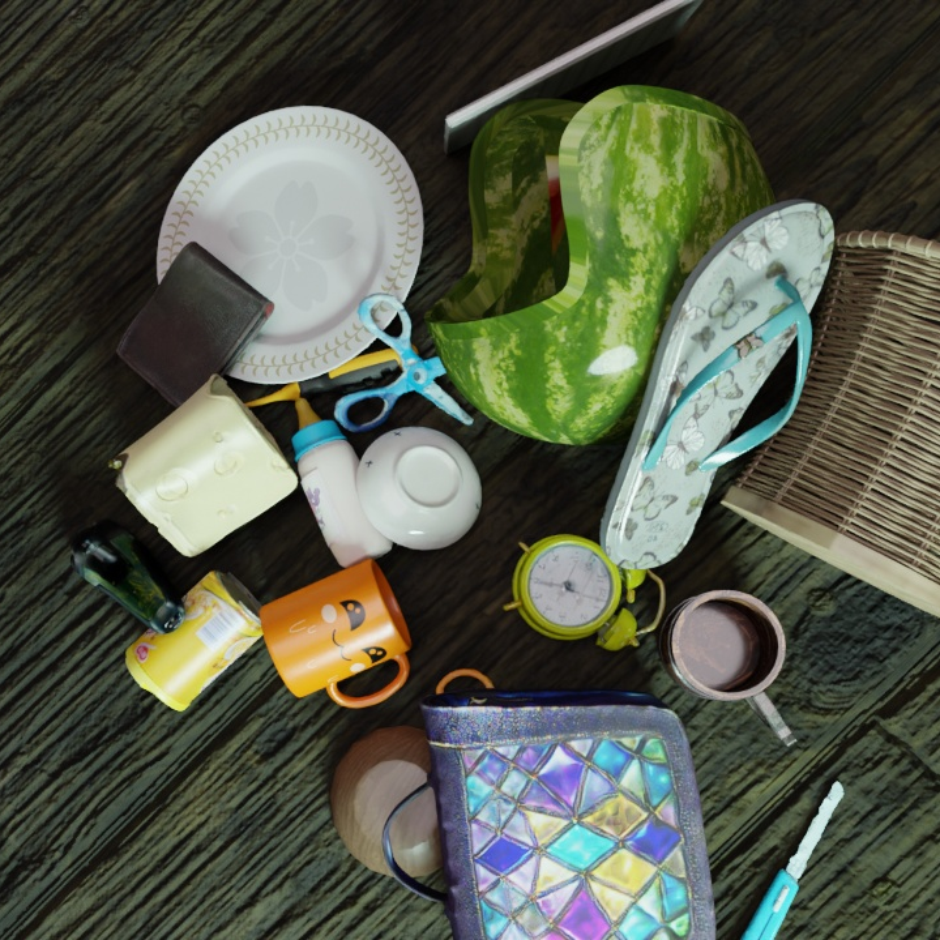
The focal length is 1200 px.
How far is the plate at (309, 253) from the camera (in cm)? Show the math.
Edges: (286, 107), (285, 383)
Real size: about 23.5 cm
Size in the image = sqrt((286 - 285)^2 + (383 - 107)^2) = 276 px
Depth = focal length * real size / size in the image = 1200 * 23.5 / 276 = 102.2 cm
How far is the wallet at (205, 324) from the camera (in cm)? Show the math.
Edges: (234, 273), (146, 383)
Real size: about 11.9 cm
Size in the image = sqrt((234 - 146)^2 + (383 - 273)^2) = 141 px
Depth = focal length * real size / size in the image = 1200 * 11.9 / 141 = 101.3 cm
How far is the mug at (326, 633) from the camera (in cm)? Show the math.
Edges: (277, 671), (403, 615)
Real size: about 10.9 cm
Size in the image = sqrt((403 - 277)^2 + (671 - 615)^2) = 138 px
Depth = focal length * real size / size in the image = 1200 * 10.9 / 138 = 94.8 cm
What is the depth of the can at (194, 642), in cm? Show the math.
Edges: (142, 688), (247, 589)
Real size: about 11.7 cm
Size in the image = sqrt((247 - 142)^2 + (688 - 589)^2) = 144 px
Depth = focal length * real size / size in the image = 1200 * 11.7 / 144 = 97.5 cm
